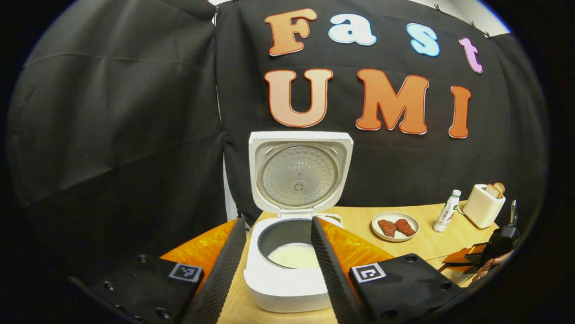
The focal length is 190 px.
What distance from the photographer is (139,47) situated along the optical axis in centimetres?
36.9

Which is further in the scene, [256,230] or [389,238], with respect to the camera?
[389,238]

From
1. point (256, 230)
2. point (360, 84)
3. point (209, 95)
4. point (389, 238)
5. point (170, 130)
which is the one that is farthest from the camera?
point (209, 95)

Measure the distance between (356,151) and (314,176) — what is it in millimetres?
460

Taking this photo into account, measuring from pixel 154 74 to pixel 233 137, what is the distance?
0.592m

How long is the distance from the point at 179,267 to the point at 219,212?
1.095m

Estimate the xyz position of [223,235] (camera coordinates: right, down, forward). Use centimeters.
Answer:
(-4.5, 6.2, 11.8)

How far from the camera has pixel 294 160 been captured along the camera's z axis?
16.88 inches

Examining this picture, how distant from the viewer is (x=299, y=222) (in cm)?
48.6

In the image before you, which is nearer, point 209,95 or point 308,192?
point 308,192

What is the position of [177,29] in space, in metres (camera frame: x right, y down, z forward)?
(-0.515, -0.701, 0.520)

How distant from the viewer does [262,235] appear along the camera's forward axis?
1.384 ft

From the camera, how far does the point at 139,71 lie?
411 mm

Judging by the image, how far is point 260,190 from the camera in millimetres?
470

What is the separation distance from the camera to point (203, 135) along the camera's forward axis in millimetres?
842

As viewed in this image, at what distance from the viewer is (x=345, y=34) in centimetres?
64.4

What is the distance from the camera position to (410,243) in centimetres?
47.9

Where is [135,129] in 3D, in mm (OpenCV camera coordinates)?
(-518, -113, 454)

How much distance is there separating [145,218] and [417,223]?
3.474 feet

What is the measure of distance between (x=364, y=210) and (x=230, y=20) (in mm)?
1428

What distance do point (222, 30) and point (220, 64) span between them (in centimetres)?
28.5

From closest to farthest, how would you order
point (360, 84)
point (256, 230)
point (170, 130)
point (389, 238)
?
point (256, 230), point (389, 238), point (170, 130), point (360, 84)

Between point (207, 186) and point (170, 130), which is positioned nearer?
point (170, 130)
